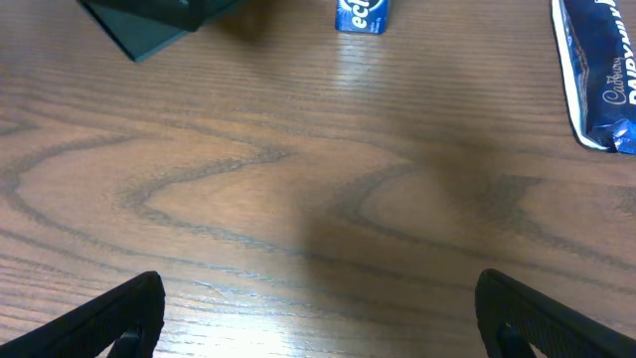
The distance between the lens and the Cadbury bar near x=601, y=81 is 0.199 m.
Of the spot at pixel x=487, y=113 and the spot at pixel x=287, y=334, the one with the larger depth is the spot at pixel x=487, y=113.
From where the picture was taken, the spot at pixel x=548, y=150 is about 0.206 m away.
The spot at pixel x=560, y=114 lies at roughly 0.214 m from the camera.
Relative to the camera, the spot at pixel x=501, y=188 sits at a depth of 0.199 m.
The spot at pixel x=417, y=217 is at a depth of 0.196 m.
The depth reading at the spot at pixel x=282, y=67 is 0.239 m.
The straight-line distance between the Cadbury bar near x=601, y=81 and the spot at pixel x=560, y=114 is 0.027 m.
